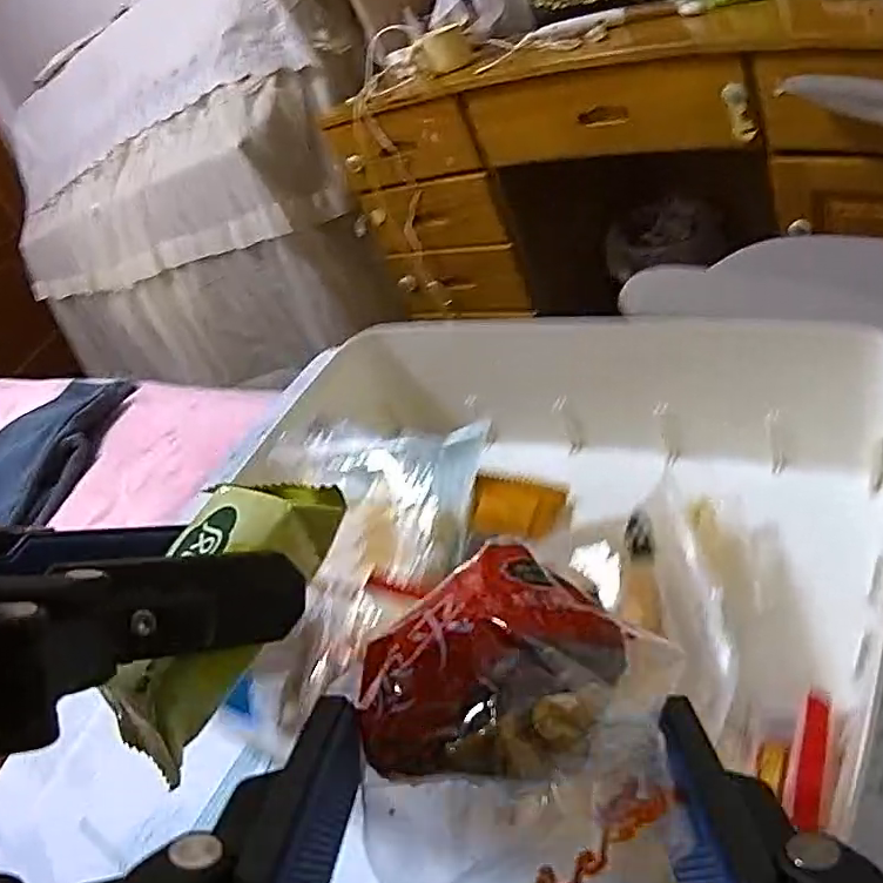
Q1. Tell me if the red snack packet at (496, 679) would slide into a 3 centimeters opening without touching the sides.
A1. No

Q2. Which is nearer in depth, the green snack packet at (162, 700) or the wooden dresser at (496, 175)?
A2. The green snack packet

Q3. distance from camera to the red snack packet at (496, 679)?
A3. About 5.1 inches

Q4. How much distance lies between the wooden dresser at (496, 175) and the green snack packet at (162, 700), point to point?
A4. About 49.1 inches

